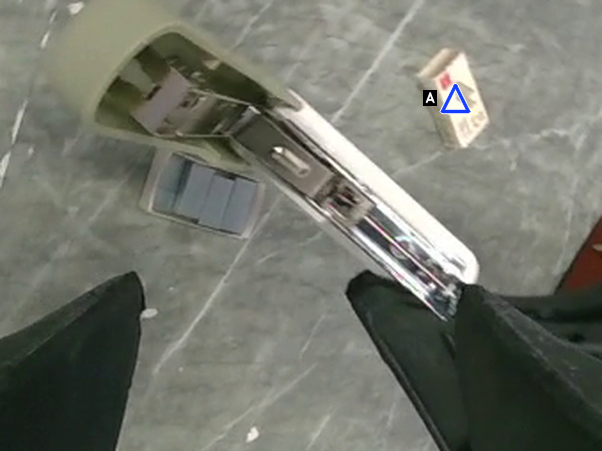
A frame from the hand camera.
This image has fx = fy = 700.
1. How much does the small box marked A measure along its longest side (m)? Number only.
0.059
